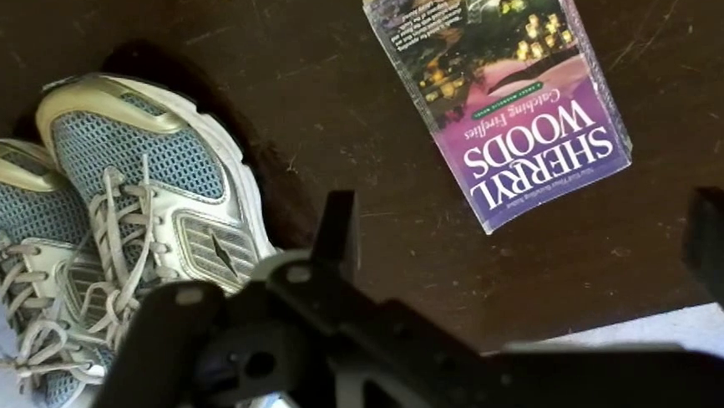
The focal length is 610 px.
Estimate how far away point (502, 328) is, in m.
0.49
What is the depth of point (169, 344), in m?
0.09
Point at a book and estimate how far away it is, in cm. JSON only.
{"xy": [475, 22], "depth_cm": 35.5}
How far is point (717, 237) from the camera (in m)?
0.14
